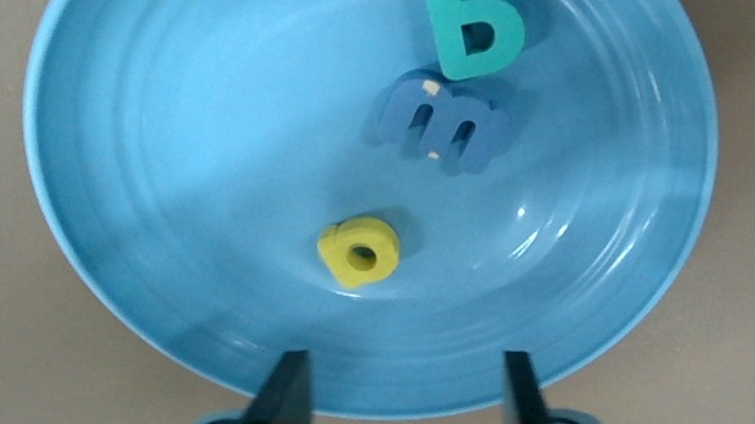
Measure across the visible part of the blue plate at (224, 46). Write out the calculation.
Real span ≈ 18.6 cm
Opposite edges: (36, 39), (705, 209)
Apparent span = √((705 − 36)² + (209 − 39)²) = 690 px
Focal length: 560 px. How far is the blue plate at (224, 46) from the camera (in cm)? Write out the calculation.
Depth = focal length × real span / apparent span = 560 × 18.6 / 690 = 15.1 cm
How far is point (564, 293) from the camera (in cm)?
20.2
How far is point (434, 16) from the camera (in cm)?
15.1
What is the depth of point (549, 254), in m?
0.198
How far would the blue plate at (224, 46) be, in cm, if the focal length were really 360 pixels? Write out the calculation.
Depth = focal length × real span / apparent span = 360 × 18.6 / 690 = 9.7 cm
